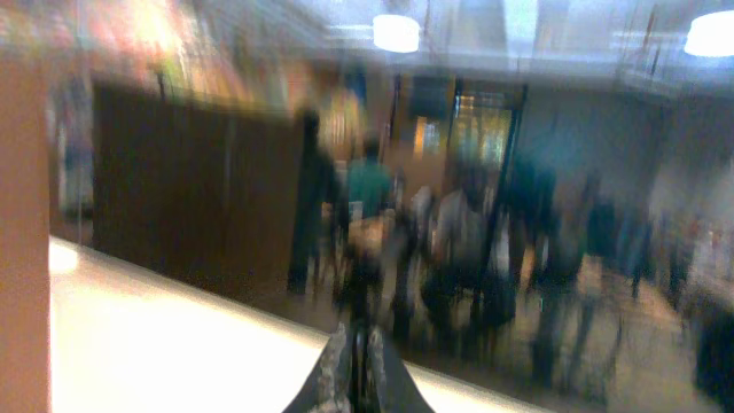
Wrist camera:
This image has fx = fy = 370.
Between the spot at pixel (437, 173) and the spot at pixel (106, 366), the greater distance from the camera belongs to the spot at pixel (437, 173).
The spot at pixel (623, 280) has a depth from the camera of 8 feet.
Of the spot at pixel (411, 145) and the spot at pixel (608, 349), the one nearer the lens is the spot at pixel (608, 349).
